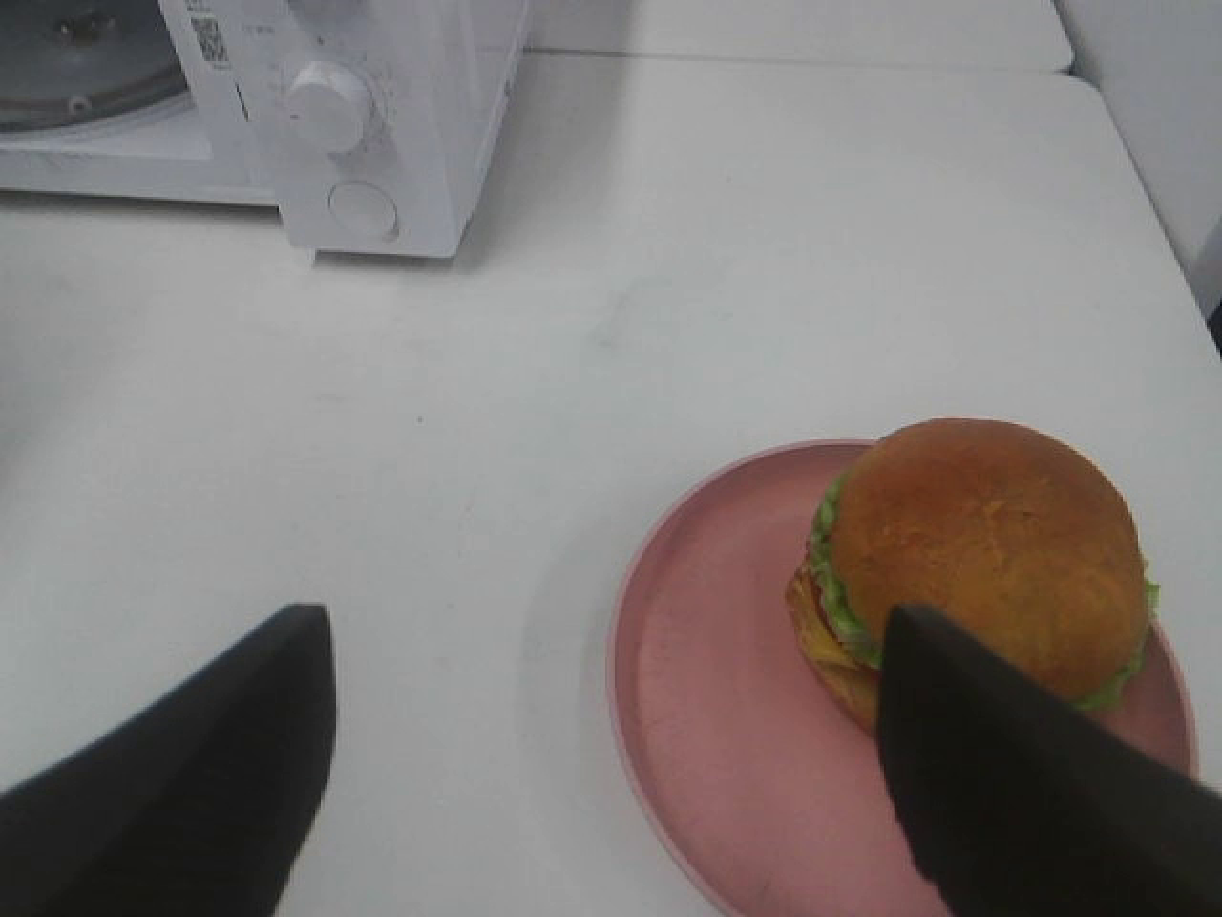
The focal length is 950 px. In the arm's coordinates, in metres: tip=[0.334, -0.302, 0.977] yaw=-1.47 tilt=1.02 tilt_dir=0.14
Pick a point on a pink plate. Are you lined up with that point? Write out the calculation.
Pink plate: pixel (707, 688)
Spot straight below the gripper: below the picture
Offset right in the picture ~ 0.026 m
Offset up in the picture ~ 0.093 m
Picture right, in the arm's axes = (cos(yaw), sin(yaw)) = (cos(-1.47), sin(-1.47)) = (0.101, -0.995)
Picture up, in the arm's axes = (-sin(yaw), cos(yaw)) = (0.995, 0.101)
Move = offset right * picture right + offset up * picture up = 0.026 * (0.101, -0.995) + 0.093 * (0.995, 0.101) = (0.095, -0.016) m
Target = tip + move = (0.334, -0.302) + (0.095, -0.016) = (0.429, -0.318) m
Distance to move = sqrt(0.095**2 + (-0.016)**2) = 0.096 m
Lined up (within 0.02 m)? 0.096 >= 0.02, so no
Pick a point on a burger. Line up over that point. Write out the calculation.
Burger: pixel (974, 545)
Spot straight below the gripper: below the picture
Offset right in the picture ~ 0.102 m
Offset up in the picture ~ 0.094 m
Picture right, in the arm's axes = (cos(yaw), sin(yaw)) = (cos(-1.47), sin(-1.47)) = (0.101, -0.995)
Picture up, in the arm's axes = (-sin(yaw), cos(yaw)) = (0.995, 0.101)
Move = offset right * picture right + offset up * picture up = 0.102 * (0.101, -0.995) + 0.094 * (0.995, 0.101) = (0.104, -0.092) m
Target = tip + move = (0.334, -0.302) + (0.104, -0.092) = (0.438, -0.394) m
Distance to move = sqrt(0.104**2 + (-0.092)**2) = 0.139 m
Lined up to begin with (within 0.02 m)? 0.139 >= 0.02, so no
